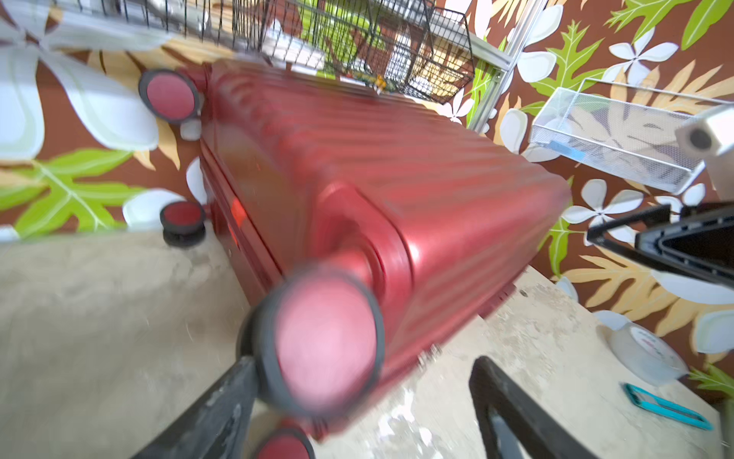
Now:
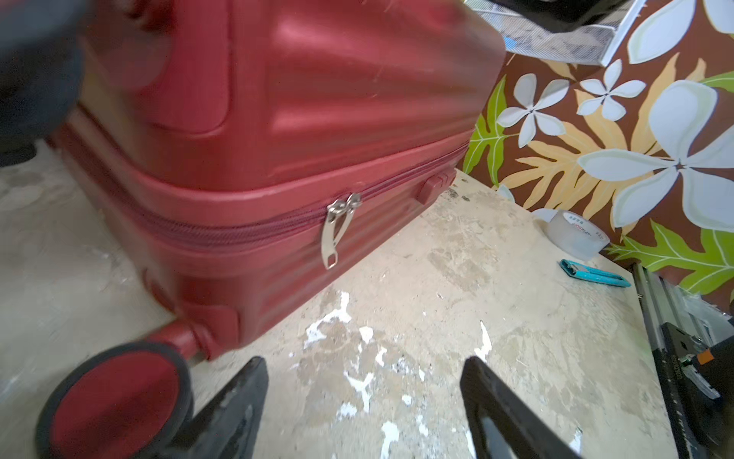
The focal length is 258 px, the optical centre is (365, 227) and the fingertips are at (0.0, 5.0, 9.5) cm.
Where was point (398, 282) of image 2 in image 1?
[454, 386]
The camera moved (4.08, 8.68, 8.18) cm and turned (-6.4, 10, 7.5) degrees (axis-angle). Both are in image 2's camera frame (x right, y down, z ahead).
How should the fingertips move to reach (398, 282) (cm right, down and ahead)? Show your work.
Same point in image 1: (454, 386)
Lens distortion: small, but non-square pixels can throw off triangulation
Depth by eye ≈ 30.7 cm
Right of the camera ≈ 4.0 cm
Down from the camera ≈ 6.2 cm
From the fingertips = (right, down, depth) - fingertips = (4.0, 6.2, 30.7) - (0.0, 5.0, 9.5) = (4.0, 1.2, 21.2) cm
If I closed now, would that point be between the fingertips? no
